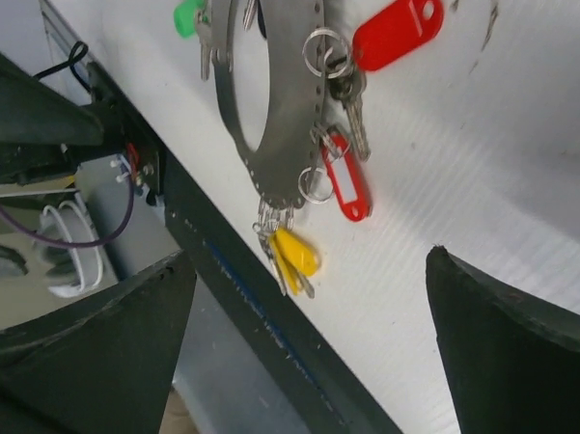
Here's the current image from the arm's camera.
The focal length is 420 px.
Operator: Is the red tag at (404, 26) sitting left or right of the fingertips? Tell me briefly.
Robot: Right!
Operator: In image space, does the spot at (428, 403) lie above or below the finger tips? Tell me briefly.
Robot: In the photo, the spot at (428, 403) is below the finger tips.
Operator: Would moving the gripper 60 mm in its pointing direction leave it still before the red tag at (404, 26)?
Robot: yes
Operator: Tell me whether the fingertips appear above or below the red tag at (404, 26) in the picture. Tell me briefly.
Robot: In the picture, the fingertips are below the red tag at (404, 26).
